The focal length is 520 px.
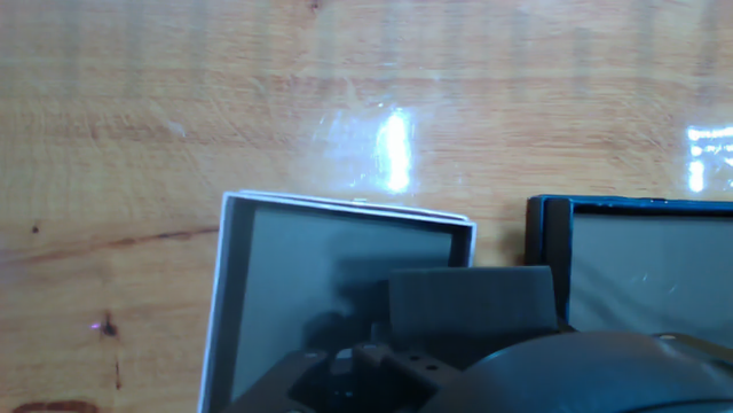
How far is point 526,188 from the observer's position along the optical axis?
371 mm

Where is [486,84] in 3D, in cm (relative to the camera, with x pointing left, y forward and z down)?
(-8.0, 37.0, -8.9)

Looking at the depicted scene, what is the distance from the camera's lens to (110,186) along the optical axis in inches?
14.56

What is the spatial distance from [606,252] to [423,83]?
0.176m

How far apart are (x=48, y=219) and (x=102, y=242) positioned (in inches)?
1.63

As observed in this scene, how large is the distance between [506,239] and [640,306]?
0.103 meters

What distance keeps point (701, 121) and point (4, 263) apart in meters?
0.508

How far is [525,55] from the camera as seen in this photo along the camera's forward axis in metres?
0.370

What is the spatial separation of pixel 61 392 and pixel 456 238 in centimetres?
30.2

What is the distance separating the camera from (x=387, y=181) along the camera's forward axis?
37.0 centimetres

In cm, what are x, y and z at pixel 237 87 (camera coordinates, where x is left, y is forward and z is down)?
(9.7, 36.9, -8.6)

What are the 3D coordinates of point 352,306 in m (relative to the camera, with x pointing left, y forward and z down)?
(0.015, 0.365, 0.069)

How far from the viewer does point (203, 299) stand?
371 mm

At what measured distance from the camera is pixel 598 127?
370 mm

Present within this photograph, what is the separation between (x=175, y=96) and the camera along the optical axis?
0.369 meters

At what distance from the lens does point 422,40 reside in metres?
0.369

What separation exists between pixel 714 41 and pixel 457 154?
7.87 inches

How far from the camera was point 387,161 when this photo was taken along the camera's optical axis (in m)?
0.370
